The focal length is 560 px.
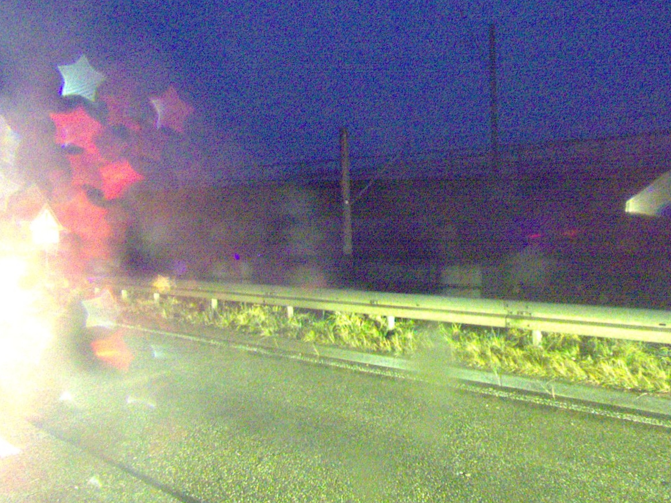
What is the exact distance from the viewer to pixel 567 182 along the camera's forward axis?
16.3 meters

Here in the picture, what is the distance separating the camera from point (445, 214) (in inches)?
842

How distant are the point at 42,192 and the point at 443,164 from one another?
28.9 m

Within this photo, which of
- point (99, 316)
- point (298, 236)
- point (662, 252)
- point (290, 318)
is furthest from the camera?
point (298, 236)

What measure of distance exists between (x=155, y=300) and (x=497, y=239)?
1887 centimetres

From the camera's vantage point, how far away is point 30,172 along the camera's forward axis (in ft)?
51.4

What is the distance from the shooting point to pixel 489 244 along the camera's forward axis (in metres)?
26.8

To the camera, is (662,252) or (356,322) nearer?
(356,322)

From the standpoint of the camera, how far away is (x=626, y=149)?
2228cm

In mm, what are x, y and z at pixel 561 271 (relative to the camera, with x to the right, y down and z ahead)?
(9858, 826, 24436)

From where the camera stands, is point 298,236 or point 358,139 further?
point 298,236

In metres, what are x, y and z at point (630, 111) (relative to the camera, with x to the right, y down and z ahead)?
(11.68, -5.39, 21.97)

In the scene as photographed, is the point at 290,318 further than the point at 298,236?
No

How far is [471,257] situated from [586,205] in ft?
20.2

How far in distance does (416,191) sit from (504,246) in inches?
328

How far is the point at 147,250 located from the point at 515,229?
1416 inches

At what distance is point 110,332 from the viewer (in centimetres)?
1077

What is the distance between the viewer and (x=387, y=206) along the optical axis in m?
21.9

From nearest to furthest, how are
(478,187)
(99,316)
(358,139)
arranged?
1. (99,316)
2. (358,139)
3. (478,187)

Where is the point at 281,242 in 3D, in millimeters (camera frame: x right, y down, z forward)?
(-3649, -572, 37824)

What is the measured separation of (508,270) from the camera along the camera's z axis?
85.9ft

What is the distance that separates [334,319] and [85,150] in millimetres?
11562

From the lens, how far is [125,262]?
179 feet
